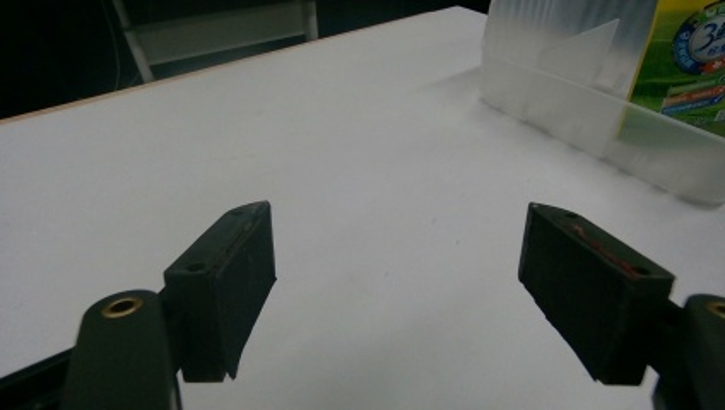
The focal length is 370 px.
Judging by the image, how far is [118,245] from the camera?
23.0cm

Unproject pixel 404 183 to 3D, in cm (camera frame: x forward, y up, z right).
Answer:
(27.3, 1.6, 3.0)

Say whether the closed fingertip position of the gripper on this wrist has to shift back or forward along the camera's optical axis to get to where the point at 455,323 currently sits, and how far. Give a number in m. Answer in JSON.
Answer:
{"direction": "forward", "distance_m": 0.078}

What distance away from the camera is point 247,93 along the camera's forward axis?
14.89 inches

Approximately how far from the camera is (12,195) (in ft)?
0.865

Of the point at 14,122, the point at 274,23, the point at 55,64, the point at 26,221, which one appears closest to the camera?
the point at 26,221

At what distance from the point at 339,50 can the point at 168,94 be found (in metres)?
0.205

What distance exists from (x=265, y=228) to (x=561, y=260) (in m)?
0.071

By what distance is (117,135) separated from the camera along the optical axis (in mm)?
322

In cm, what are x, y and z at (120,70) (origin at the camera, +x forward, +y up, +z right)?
(144.5, 52.9, -95.1)

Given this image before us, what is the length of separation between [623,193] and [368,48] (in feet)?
1.075

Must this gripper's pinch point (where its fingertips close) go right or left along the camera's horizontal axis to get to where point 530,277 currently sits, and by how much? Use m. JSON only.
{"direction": "right", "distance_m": 0.035}

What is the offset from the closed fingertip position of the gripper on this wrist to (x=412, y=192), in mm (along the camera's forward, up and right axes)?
(153, 17, 26)

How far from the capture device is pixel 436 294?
8.05 inches

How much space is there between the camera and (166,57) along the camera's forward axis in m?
1.468

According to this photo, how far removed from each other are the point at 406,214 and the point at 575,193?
125 mm

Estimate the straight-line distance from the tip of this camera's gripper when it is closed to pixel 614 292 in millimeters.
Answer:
59

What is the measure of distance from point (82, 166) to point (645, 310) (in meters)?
0.355

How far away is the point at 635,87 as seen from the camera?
256 mm

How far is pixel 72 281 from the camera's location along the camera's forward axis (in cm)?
21.0

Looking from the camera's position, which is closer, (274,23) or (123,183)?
(123,183)

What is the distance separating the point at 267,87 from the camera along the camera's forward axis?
1.268 ft

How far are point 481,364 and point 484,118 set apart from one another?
0.233 meters

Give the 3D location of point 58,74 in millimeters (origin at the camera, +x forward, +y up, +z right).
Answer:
(1284, 458, -1059)

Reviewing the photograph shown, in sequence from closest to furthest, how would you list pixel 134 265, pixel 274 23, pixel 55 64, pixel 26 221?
pixel 134 265, pixel 26 221, pixel 55 64, pixel 274 23

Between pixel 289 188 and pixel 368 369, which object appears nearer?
pixel 368 369
